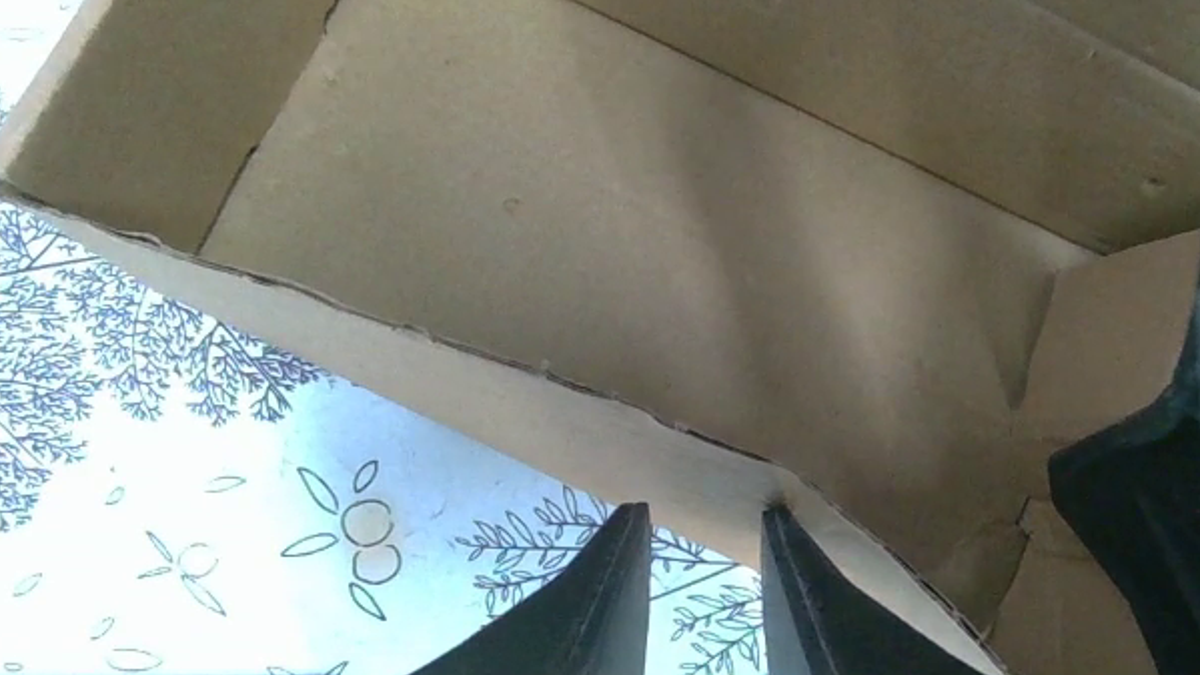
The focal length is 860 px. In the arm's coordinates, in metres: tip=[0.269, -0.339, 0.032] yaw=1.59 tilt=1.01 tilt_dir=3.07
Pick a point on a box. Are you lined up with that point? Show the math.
Box: pixel (680, 197)
Where the gripper would land if it went straight down: (706, 530)
Error right in the image ≈ -0.004 m
Error up in the image ≈ 0.069 m
Image right, in the arm's axes = (cos(yaw), sin(yaw)) = (cos(1.59), sin(1.59)) = (-0.019, 1.000)
Image up, in the arm's axes = (-sin(yaw), cos(yaw)) = (-1.000, -0.019)
Move = error right · image right + error up · image up = -0.004 · (-0.019, 1.000) + 0.069 · (-1.000, -0.019) = (-0.069, -0.005) m
New position = tip + move = (0.269, -0.339) + (-0.069, -0.005) = (0.200, -0.344) m
Length of the move = √((-0.069)² + (-0.005)²) = 0.069 m
Lined up (within 0.02 m)? 0.069 ≥ 0.02, so no
